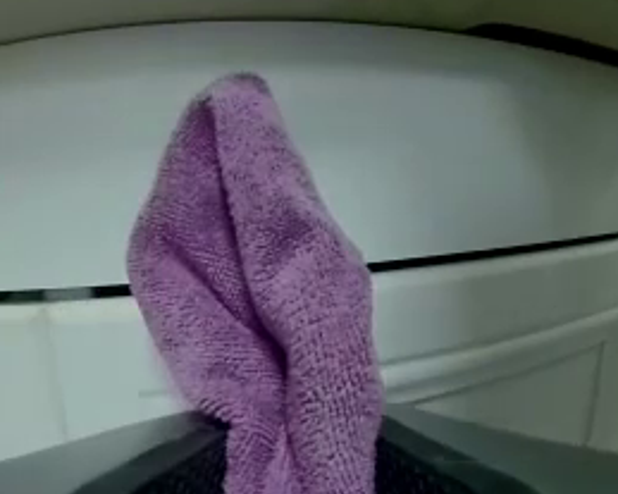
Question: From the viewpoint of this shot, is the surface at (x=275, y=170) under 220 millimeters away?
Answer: yes

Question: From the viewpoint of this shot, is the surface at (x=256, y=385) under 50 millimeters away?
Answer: no

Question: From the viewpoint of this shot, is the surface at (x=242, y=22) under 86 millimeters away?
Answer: no

